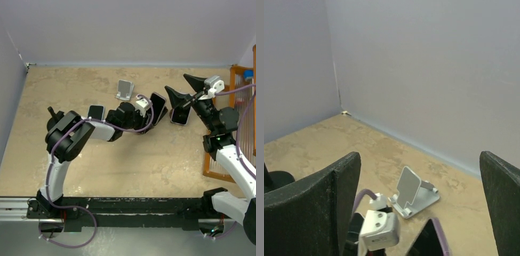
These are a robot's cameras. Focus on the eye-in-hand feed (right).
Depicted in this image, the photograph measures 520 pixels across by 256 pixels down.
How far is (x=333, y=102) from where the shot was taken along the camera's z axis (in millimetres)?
987

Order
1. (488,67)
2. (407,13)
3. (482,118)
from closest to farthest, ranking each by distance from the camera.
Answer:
1. (488,67)
2. (482,118)
3. (407,13)

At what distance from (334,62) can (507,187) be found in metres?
0.916

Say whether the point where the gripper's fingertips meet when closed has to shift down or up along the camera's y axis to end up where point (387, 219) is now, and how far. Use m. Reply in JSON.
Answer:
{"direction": "down", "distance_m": 0.104}

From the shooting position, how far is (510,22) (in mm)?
445

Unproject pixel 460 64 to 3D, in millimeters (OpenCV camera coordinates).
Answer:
(170, -156, 558)

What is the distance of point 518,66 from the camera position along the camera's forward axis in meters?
0.463

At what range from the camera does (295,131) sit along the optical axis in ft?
2.969

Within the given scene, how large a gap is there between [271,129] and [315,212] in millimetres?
840

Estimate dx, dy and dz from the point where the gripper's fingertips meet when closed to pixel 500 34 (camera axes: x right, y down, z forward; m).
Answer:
(0.212, -0.217, 0.318)

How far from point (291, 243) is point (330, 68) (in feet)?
2.999

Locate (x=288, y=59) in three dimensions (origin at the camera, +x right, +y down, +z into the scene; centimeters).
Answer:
(-33.6, -22.6, 80.8)

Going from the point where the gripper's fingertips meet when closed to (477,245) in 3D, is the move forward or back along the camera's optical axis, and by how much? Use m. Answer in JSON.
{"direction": "forward", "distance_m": 0.303}

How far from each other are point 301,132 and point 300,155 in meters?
0.145

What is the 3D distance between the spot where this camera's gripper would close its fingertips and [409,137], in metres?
0.643

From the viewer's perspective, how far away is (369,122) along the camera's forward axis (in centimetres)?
91.2

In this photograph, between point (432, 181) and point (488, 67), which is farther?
point (432, 181)

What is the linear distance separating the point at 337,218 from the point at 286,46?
80.6 cm

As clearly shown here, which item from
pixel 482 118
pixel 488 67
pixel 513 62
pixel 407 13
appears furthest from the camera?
pixel 407 13

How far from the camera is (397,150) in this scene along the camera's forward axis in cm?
74.7

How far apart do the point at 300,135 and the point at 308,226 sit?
81.7 cm

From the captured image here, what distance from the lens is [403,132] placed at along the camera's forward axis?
803 mm

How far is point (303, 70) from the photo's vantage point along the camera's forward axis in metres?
0.855

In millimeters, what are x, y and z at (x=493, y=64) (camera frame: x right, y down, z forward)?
(230, -143, 500)

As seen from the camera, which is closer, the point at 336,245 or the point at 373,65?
the point at 336,245

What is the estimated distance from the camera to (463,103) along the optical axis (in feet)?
1.952

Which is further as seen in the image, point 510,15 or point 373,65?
point 373,65
